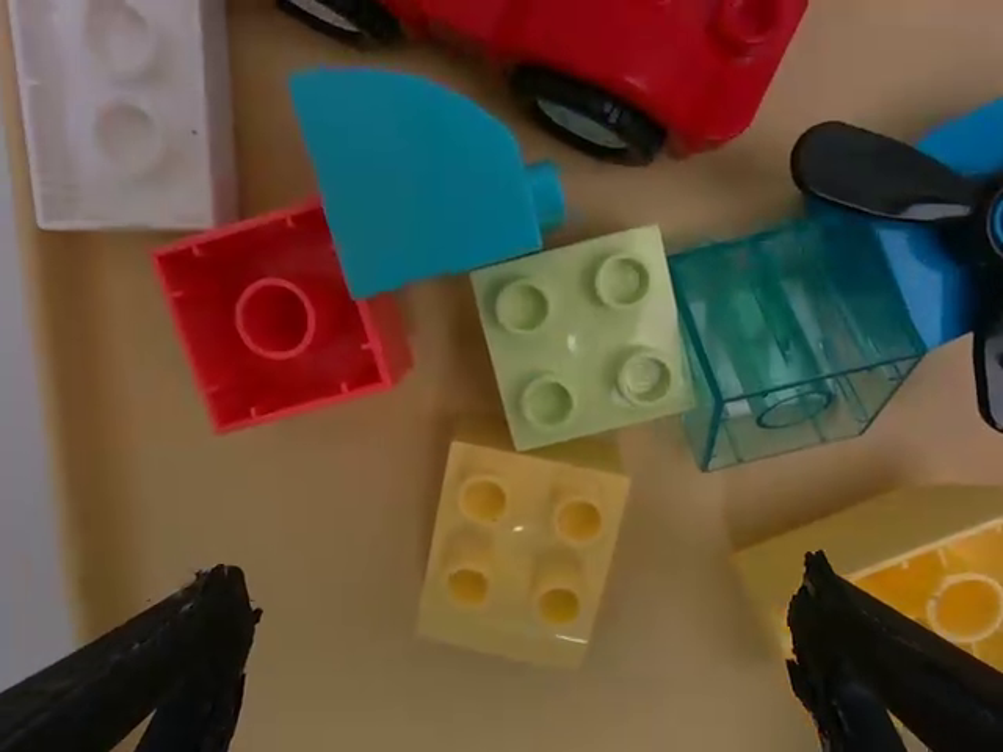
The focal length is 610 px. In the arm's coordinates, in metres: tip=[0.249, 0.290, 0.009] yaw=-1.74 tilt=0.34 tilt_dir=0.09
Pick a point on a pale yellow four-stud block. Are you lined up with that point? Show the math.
Pale yellow four-stud block: pixel (524, 549)
Spot straight below the gripper: (525, 563)
Gap right in the picture ≈ 0.000 m
Gap up in the picture ≈ 0.002 m
Picture right, in the arm's axes = (cos(yaw), sin(yaw)) = (cos(-1.74), sin(-1.74)) = (-0.168, -0.986)
Picture up, in the arm's axes = (-sin(yaw), cos(yaw)) = (0.986, -0.168)
Move = gap right · picture right + gap up · picture up = 0.000 · (-0.168, -0.986) + 0.002 · (0.986, -0.168) = (0.002, 0.000) m
New position = tip + move = (0.249, 0.290) + (0.002, 0.000) = (0.251, 0.290) m
Length of the move = √(0.002² + 0.000²) = 0.002 m
Lined up (within 0.02 m)? 0.002 < 0.02, so yes
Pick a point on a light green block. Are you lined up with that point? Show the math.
Light green block: pixel (583, 337)
Spot straight below the gripper: (525, 563)
Gap right in the picture ≈ 0.009 m
Gap up in the picture ≈ 0.040 m
Picture right, in the arm's axes = (cos(yaw), sin(yaw)) = (cos(-1.74), sin(-1.74)) = (-0.168, -0.986)
Picture up, in the arm's axes = (-sin(yaw), cos(yaw)) = (0.986, -0.168)
Move = gap right · picture right + gap up · picture up = 0.009 · (-0.168, -0.986) + 0.040 · (0.986, -0.168) = (0.038, -0.016) m
New position = tip + move = (0.249, 0.290) + (0.038, -0.016) = (0.287, 0.274) m
Length of the move = √(0.038² + (-0.016)²) = 0.041 m
Lined up (within 0.02 m)? 0.041 ≥ 0.02, so no
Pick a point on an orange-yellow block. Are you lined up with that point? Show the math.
Orange-yellow block: pixel (925, 571)
Spot straight below the gripper: (525, 563)
Gap right in the picture ≈ 0.069 m
Gap up in the picture ≈ 0.000 m
Picture right, in the arm's axes = (cos(yaw), sin(yaw)) = (cos(-1.74), sin(-1.74)) = (-0.168, -0.986)
Picture up, in the arm's axes = (-sin(yaw), cos(yaw)) = (0.986, -0.168)
Move = gap right · picture right + gap up · picture up = 0.069 · (-0.168, -0.986) + 0.000 · (0.986, -0.168) = (-0.012, -0.068) m
New position = tip + move = (0.249, 0.290) + (-0.012, -0.068) = (0.237, 0.222) m
Length of the move = √((-0.012)² + (-0.068)²) = 0.069 m
Lined up (within 0.02 m)? 0.069 ≥ 0.02, so no
